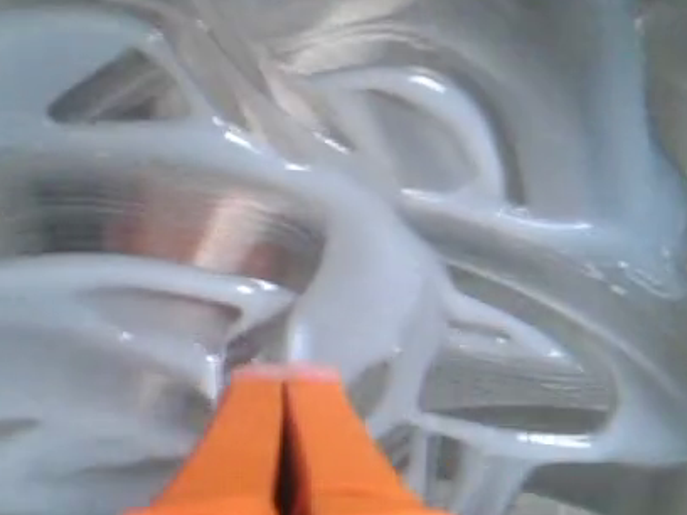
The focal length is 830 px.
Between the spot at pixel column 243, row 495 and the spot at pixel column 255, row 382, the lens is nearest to the spot at pixel column 243, row 495.
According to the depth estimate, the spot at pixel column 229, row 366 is 147 mm from the camera.
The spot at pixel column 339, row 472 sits 90 mm from the camera.
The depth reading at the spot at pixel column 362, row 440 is 98 mm.
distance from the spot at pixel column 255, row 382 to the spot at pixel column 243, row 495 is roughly 29 mm
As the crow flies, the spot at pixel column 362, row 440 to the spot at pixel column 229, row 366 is 54 mm.
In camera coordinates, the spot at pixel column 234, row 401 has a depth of 104 mm.
